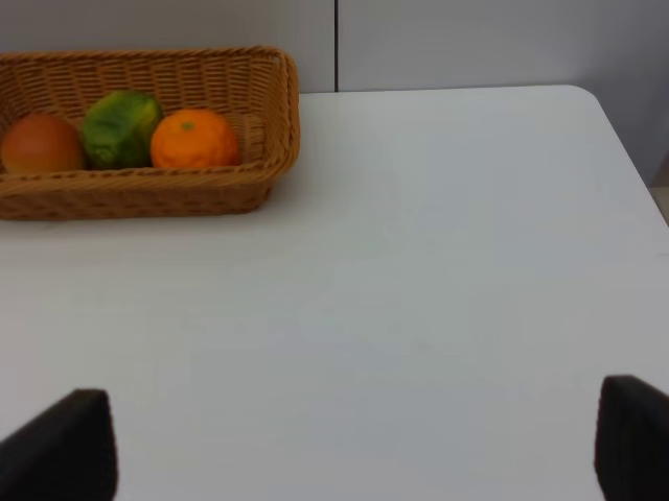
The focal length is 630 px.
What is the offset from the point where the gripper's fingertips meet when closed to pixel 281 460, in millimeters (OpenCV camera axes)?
(-36, 95, 266)

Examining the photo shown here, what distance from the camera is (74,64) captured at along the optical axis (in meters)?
0.618

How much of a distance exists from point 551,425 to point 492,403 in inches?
1.45

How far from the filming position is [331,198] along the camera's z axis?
55.9 cm

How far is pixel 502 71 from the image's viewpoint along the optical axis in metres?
0.673

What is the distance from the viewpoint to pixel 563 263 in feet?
1.624

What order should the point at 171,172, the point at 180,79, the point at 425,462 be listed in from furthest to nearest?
1. the point at 180,79
2. the point at 171,172
3. the point at 425,462

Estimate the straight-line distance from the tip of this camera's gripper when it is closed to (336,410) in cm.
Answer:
29.7

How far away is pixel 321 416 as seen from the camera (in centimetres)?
40.5

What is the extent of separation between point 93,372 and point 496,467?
271 millimetres

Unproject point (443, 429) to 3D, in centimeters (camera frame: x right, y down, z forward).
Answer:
(6.9, 11.0, 39.7)

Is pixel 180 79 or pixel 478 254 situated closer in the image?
pixel 478 254

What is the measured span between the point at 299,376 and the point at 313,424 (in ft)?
0.122

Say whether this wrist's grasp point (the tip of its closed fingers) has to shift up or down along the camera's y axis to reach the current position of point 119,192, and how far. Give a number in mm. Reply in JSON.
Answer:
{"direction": "up", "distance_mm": 79}

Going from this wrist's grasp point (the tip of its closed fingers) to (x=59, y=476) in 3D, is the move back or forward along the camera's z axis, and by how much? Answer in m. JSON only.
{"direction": "back", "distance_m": 0.021}

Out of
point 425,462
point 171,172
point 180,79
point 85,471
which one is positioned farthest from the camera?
point 180,79

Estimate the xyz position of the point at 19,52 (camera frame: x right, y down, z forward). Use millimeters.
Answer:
(-303, -195, 615)

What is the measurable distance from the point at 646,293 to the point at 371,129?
296mm

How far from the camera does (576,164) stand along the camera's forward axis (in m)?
0.582

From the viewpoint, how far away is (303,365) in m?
0.433

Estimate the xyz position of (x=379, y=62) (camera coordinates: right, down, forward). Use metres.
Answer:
(0.049, -0.201, 0.660)

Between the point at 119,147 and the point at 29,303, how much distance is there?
0.142 m

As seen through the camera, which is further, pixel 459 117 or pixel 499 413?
pixel 459 117

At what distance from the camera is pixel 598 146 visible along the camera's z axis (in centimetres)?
59.9

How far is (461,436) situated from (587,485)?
2.97 inches

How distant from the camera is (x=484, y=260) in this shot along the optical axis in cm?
50.0

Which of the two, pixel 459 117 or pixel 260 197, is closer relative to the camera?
pixel 260 197
